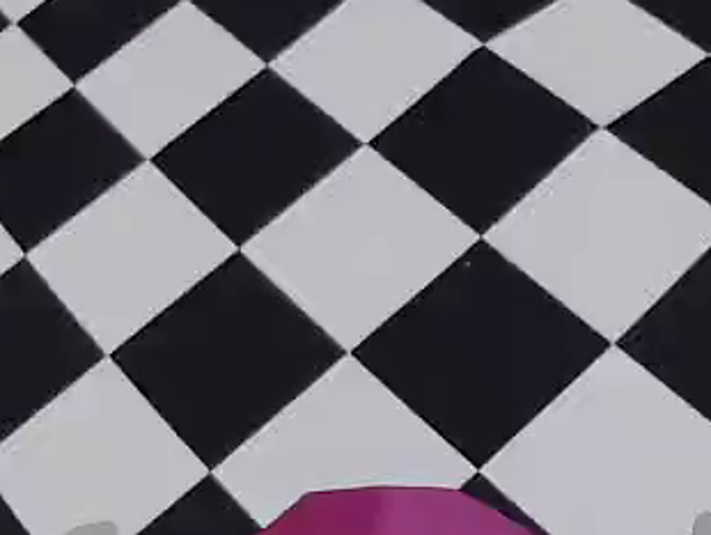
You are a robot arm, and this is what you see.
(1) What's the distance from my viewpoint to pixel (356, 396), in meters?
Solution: 0.133 m
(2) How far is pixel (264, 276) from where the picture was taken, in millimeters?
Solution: 143 mm
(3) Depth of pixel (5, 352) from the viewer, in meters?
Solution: 0.143 m
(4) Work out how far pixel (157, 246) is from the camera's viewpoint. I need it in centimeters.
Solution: 14.8 cm
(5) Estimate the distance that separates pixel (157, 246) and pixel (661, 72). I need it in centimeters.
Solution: 6.5 cm
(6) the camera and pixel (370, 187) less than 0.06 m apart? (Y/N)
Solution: N
